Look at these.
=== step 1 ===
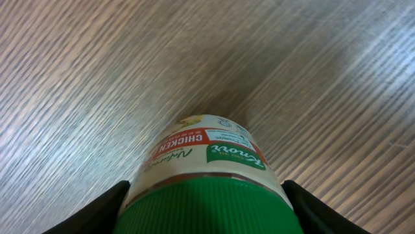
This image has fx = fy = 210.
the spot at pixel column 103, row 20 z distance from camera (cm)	11.8
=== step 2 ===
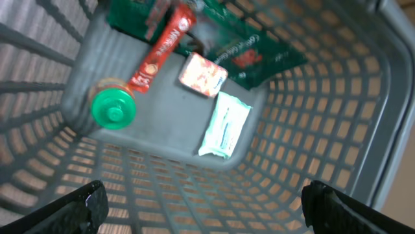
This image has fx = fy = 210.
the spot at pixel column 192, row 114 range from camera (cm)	40.1
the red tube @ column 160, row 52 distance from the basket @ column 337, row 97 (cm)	28.4
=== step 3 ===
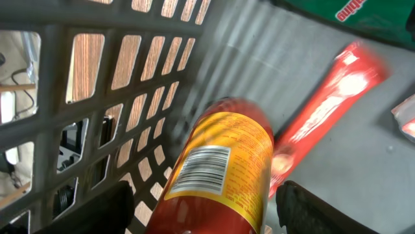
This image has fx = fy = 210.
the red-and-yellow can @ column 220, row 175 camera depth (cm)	9.1
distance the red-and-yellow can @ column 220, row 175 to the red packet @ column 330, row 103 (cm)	11.0
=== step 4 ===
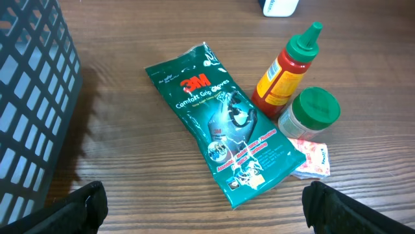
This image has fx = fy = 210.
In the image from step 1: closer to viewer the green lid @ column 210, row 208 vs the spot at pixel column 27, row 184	green lid @ column 210, row 208
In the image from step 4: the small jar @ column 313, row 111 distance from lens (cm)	30.9
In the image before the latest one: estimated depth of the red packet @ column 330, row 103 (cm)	15.2
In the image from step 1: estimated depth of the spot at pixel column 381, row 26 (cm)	12.9
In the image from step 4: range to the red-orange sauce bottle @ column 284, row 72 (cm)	30.0
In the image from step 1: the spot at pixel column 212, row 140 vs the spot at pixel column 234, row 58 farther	spot at pixel column 234, row 58
